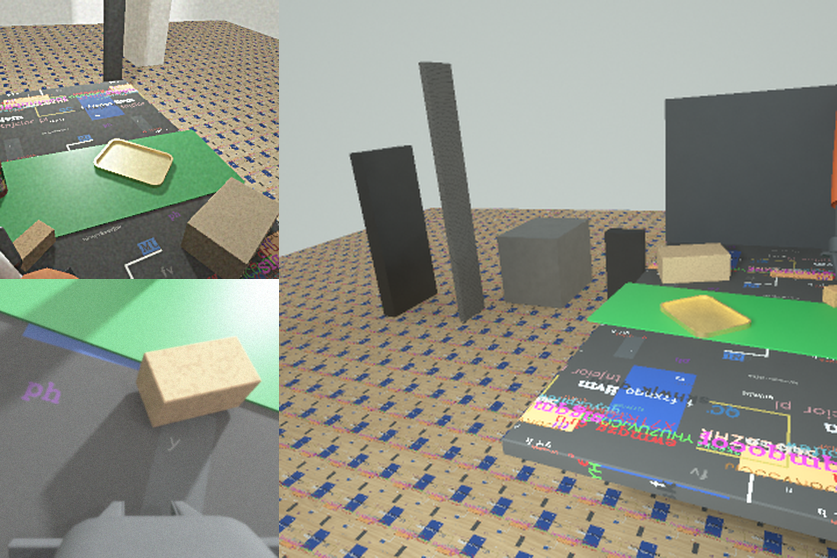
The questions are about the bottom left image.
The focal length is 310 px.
- lateral correction for the box: right
- fingers-to-box vertical offset, gripper frame: 66 millimetres up
- depth reading for the box: 180 millimetres
